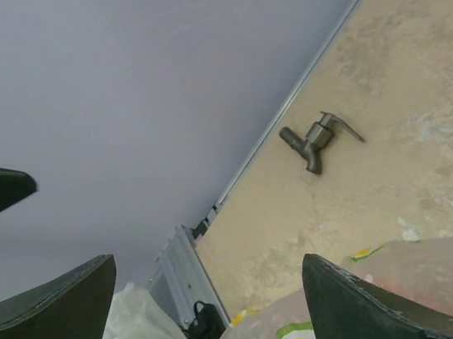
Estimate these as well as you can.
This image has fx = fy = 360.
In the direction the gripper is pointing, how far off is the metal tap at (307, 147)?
roughly 305 mm
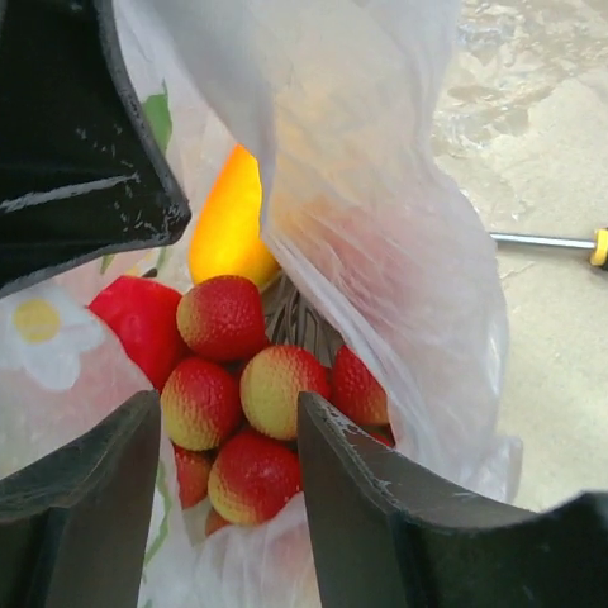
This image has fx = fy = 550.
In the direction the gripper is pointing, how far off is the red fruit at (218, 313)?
roughly 76 mm
